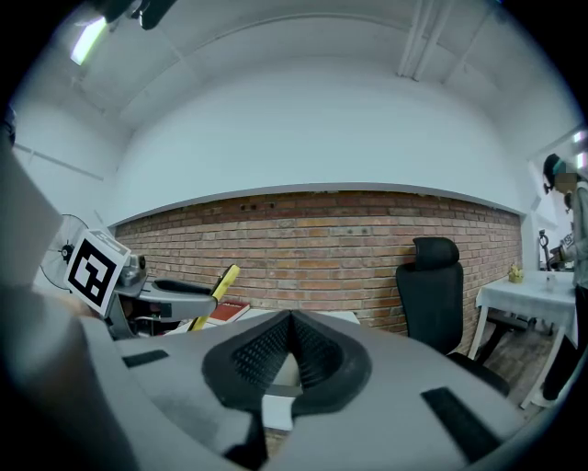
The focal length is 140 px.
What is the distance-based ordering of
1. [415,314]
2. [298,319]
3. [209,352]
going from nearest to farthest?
1. [209,352]
2. [298,319]
3. [415,314]

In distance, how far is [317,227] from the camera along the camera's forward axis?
82.2cm

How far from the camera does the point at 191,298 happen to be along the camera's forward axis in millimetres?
137

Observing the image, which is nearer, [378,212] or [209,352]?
[209,352]

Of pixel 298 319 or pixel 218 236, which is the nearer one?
pixel 298 319

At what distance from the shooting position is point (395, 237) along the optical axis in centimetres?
78.1

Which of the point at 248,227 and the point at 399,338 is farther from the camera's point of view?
the point at 248,227

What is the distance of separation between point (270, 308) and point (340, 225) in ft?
2.18

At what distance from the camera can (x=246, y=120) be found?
759 mm

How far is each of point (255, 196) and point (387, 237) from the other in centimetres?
88.6

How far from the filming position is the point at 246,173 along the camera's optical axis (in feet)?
2.41

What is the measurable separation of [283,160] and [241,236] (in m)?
0.52

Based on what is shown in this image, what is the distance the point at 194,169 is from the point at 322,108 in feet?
3.18

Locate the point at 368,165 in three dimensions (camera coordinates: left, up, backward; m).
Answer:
(-0.437, 0.420, -0.716)

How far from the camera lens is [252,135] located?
2.455 feet

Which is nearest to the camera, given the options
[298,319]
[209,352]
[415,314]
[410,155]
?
[209,352]

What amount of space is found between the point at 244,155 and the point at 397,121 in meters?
1.16

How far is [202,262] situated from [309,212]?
2.575ft

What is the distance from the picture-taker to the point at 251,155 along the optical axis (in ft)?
2.42

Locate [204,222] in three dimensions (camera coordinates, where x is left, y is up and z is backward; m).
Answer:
(0.625, 0.095, -0.857)

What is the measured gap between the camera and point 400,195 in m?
0.78

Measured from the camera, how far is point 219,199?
0.73m

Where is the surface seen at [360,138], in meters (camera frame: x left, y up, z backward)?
(-0.417, 0.621, -0.731)
